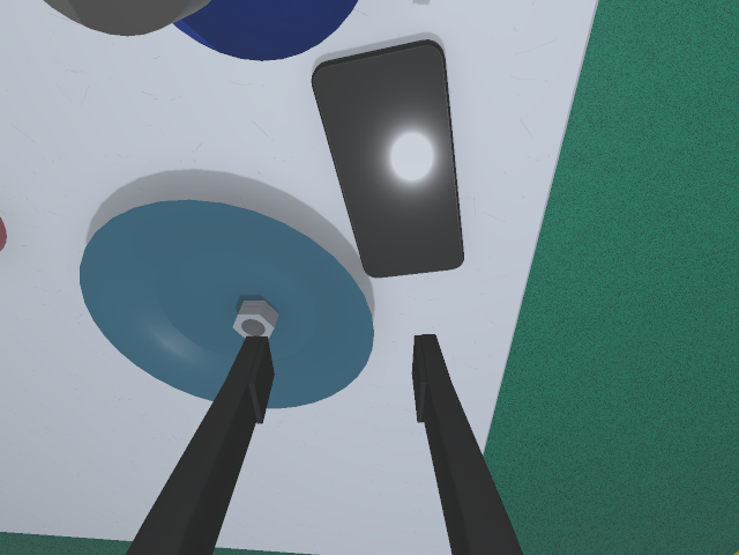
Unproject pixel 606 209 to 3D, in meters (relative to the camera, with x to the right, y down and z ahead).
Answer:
(0.567, -0.161, 1.047)

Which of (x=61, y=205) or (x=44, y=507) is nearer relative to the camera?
(x=61, y=205)

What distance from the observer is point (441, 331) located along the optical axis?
0.390 m

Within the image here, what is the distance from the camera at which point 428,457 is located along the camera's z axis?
1.752ft

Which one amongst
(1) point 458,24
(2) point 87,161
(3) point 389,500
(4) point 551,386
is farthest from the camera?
(4) point 551,386

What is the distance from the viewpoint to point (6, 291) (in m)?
0.400

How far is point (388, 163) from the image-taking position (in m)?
0.282

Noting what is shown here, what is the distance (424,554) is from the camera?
0.744m

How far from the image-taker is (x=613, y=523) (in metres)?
2.133

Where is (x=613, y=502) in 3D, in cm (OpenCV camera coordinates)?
(111.3, 102.3, 199.5)

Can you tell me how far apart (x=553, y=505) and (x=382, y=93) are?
2.324 meters

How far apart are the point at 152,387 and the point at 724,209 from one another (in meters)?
1.230

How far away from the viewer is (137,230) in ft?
1.054

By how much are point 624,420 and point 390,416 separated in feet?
4.811

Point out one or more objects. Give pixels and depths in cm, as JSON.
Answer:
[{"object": "phone", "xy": [394, 156], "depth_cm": 27.9}, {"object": "plate", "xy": [198, 289], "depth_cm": 37.4}, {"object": "nut", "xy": [259, 313], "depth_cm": 36.4}]

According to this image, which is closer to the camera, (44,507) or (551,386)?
(44,507)

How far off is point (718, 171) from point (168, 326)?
45.03 inches

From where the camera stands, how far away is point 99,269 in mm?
347
